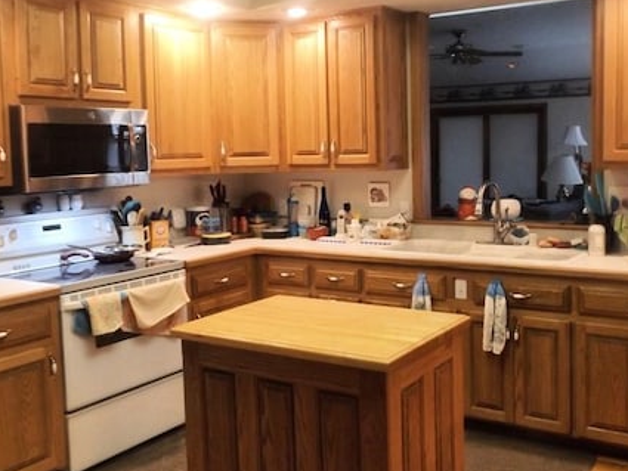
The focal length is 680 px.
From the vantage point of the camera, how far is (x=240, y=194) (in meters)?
4.82

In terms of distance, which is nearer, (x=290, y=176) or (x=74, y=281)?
(x=74, y=281)

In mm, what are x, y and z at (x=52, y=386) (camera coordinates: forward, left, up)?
(3047, 1109, -638)

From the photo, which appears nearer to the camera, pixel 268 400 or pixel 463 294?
pixel 268 400

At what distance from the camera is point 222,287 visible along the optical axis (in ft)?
12.7

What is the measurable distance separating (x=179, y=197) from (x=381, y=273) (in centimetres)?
153

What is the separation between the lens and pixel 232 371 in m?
2.24

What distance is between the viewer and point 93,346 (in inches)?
125

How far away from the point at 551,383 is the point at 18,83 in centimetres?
282

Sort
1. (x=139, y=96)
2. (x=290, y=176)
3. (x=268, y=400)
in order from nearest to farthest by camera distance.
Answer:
(x=268, y=400), (x=139, y=96), (x=290, y=176)

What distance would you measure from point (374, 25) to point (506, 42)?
391cm

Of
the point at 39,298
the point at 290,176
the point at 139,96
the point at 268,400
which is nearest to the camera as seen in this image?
the point at 268,400

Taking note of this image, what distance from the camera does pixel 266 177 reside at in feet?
15.6

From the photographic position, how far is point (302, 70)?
13.5 ft

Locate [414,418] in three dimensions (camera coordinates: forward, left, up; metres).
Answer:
(2.08, -0.30, -0.55)

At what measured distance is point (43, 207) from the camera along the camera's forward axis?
362 cm

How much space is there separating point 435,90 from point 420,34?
537 cm

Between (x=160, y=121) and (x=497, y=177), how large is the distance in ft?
19.9

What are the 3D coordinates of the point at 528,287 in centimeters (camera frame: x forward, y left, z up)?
(318, -101, -24)

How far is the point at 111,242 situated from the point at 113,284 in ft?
2.29

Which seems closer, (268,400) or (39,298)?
(268,400)

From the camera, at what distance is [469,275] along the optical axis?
3352mm

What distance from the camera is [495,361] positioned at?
3.33 metres
